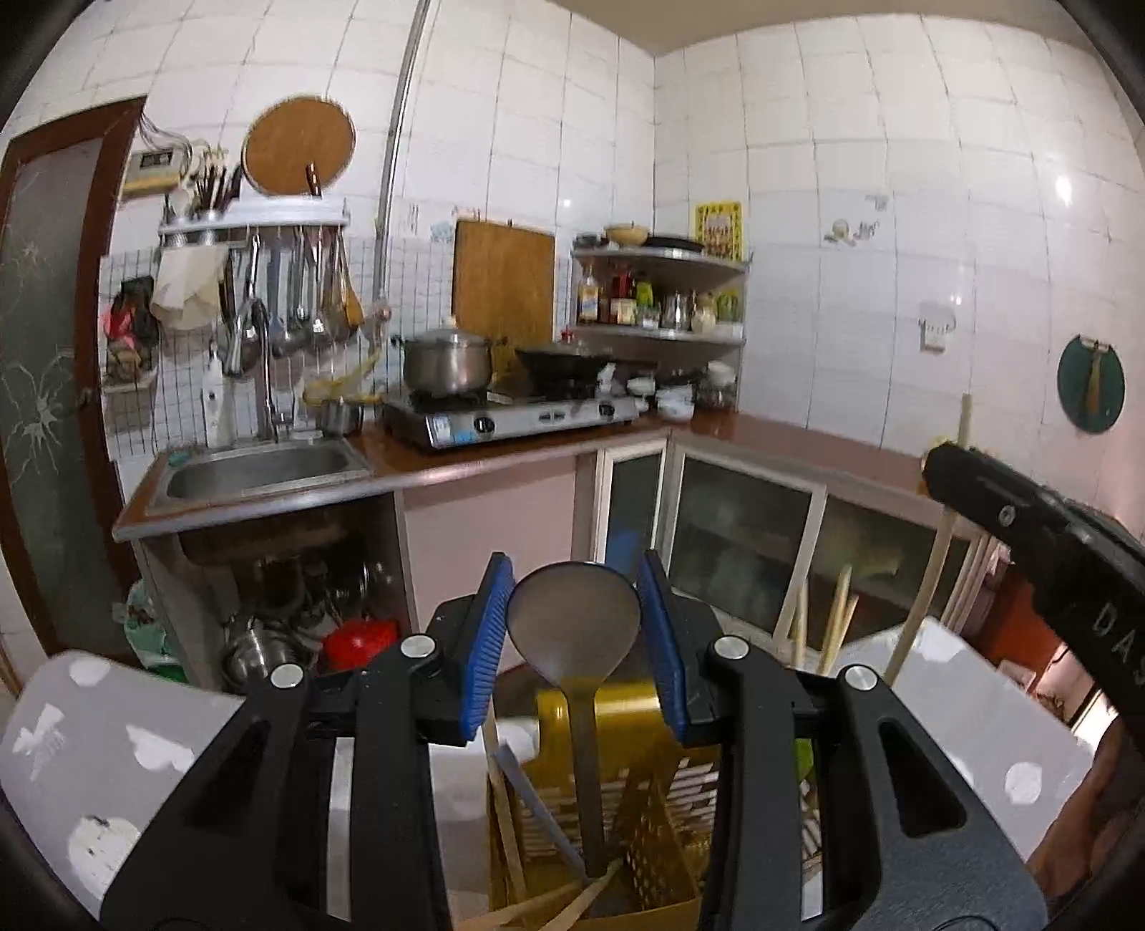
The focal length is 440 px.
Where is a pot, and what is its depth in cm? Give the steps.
Pixel: (443, 363)
Endpoints: (402, 369), (491, 355)
Size in pixels = √((491 − 402)² + (369 − 355)²) = 90 px
Physical size ≈ 24.0 cm
Depth = focal length × physical size / size in pixels = 440 × 24.0 / 90 = 117.3 cm
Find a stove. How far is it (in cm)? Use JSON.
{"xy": [510, 412], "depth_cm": 110.1}
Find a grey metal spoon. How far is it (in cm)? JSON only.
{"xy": [574, 615], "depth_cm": 10.6}
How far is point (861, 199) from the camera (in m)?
1.23
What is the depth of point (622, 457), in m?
1.32
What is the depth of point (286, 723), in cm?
4.9
